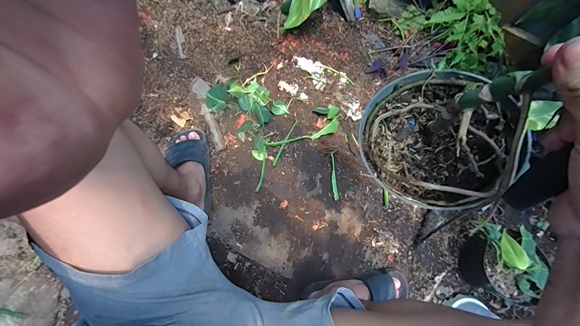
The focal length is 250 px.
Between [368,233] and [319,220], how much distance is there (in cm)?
14.4

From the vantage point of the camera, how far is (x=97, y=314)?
311 mm

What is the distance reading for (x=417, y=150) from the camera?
0.998 ft

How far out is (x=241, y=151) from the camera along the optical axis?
0.754 meters

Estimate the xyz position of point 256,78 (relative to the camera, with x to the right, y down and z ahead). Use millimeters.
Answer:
(-109, -279, 805)

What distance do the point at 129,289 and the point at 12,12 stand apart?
34.1 cm

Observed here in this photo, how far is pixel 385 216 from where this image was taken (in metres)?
0.725

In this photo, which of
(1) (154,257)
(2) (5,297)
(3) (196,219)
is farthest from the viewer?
(2) (5,297)

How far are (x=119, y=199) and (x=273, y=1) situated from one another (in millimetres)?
888

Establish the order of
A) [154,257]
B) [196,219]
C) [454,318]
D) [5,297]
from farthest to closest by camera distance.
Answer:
[5,297] > [196,219] > [154,257] > [454,318]

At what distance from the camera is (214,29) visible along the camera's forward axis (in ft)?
2.859

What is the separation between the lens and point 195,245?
39.6 centimetres

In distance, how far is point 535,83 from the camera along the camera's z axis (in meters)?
0.172

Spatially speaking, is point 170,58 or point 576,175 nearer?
point 576,175

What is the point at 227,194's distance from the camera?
2.349 feet

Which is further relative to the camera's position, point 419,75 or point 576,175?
point 419,75

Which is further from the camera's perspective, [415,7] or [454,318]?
[415,7]

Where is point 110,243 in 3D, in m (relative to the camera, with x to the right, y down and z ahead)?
(-0.212, 0.095, 0.289)

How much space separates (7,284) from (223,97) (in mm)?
719

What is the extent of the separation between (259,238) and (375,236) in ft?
1.092

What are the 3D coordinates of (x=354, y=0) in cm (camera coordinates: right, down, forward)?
(22.7, -57.5, 86.7)

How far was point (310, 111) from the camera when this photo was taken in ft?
2.602

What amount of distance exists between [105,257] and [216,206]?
41.3 centimetres
